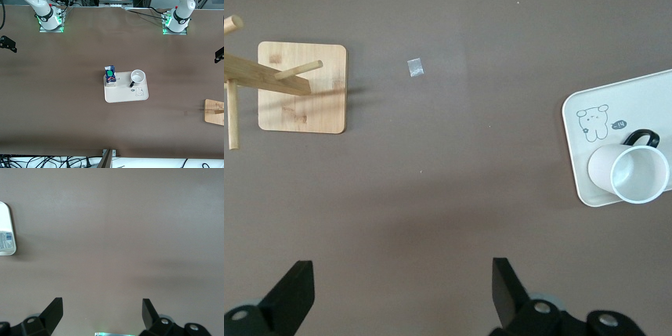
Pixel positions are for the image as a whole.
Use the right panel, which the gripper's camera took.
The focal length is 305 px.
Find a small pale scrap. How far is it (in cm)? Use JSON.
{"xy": [415, 68], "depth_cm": 55.1}
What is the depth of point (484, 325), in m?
0.594
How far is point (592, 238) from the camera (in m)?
0.578
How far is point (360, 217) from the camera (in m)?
0.577
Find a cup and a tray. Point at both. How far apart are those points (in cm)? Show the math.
Cup: pixel (637, 174), depth ~ 56.3 cm
Tray: pixel (586, 117), depth ~ 55.7 cm
Gap in the image plane ~ 14.5 cm
Depth gap = 56.3 - 55.7 = 0.6 cm
Straight-line distance = sqrt(gap in the image plane**2 + depth gap**2) = sqrt(14.5**2 + 0.6**2) = 14.5 cm
